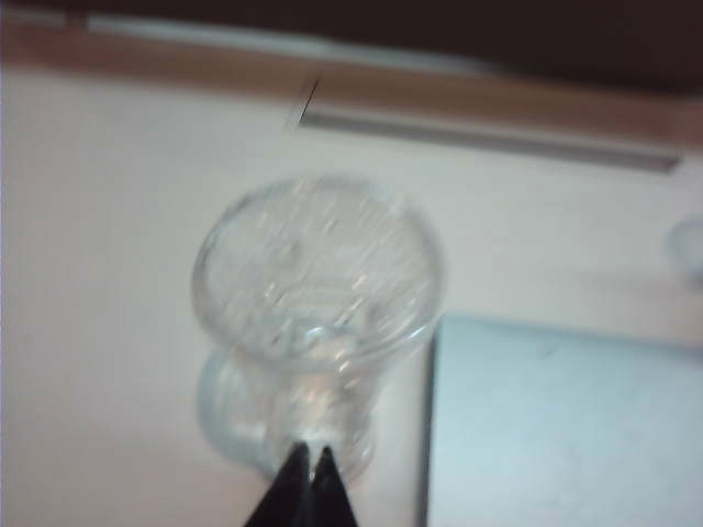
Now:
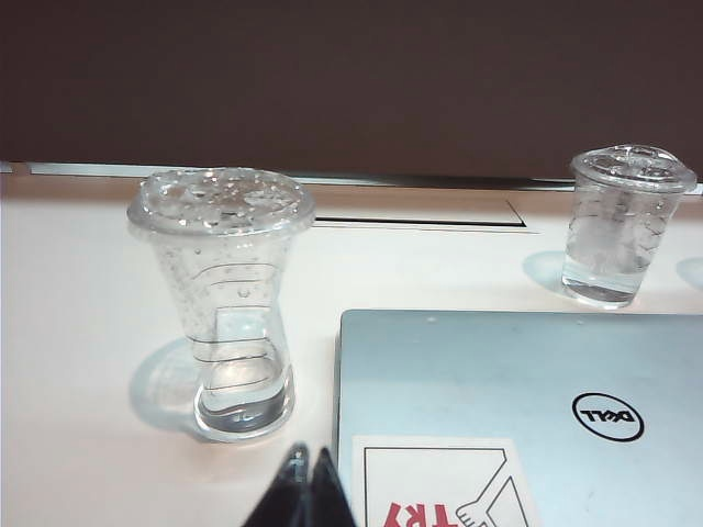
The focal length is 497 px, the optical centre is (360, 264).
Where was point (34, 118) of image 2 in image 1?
out of view
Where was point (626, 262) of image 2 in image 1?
out of view
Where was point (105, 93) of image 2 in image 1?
out of view
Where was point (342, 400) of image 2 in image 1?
[436, 457]
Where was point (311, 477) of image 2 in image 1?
on the gripper
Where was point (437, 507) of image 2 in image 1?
out of view
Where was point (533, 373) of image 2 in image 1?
[672, 444]
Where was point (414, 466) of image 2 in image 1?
out of view
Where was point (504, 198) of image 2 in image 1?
[649, 119]
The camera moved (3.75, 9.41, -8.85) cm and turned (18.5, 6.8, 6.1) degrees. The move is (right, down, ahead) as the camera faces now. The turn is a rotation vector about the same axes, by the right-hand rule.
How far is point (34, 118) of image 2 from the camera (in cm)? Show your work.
In image 1: out of view, so can't triangulate
Depth by eye ≈ 68.0 cm
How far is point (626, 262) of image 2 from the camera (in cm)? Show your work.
In image 1: out of view, so can't triangulate
Depth by eye ≈ 43.5 cm
